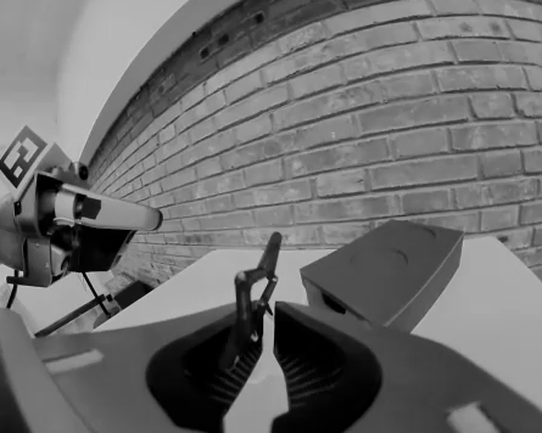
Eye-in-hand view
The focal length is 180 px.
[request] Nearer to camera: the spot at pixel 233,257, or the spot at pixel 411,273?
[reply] the spot at pixel 411,273
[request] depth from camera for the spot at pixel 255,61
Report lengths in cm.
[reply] 37.6 centimeters
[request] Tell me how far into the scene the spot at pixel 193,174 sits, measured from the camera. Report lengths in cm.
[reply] 58.7 centimeters
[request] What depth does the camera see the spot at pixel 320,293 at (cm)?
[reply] 22.4 centimeters
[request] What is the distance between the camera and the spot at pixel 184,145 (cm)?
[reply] 56.5 centimeters
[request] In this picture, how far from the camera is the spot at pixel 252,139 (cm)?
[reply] 44.9 centimeters
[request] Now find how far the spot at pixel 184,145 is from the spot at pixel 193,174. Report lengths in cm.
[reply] 10.5 centimeters
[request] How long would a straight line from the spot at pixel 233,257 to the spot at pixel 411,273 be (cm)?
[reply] 46.1 centimeters
